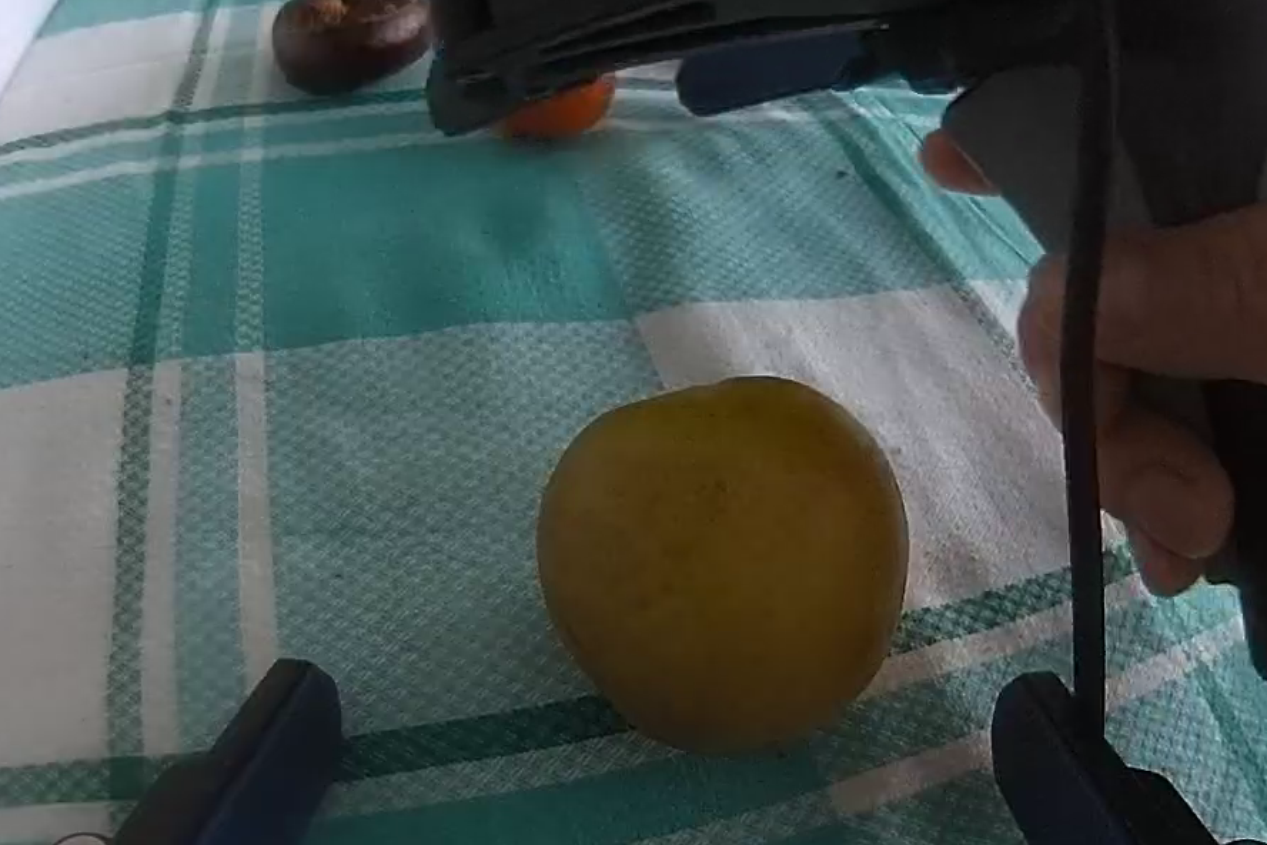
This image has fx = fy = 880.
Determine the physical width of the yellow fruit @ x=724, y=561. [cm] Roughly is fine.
Around 4 centimeters.
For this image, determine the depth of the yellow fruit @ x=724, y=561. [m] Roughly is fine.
Around 0.09 meters.
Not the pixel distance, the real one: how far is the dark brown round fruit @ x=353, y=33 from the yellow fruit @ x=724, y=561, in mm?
Around 184 millimeters.
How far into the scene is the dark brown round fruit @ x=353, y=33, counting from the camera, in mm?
Around 205 millimeters.
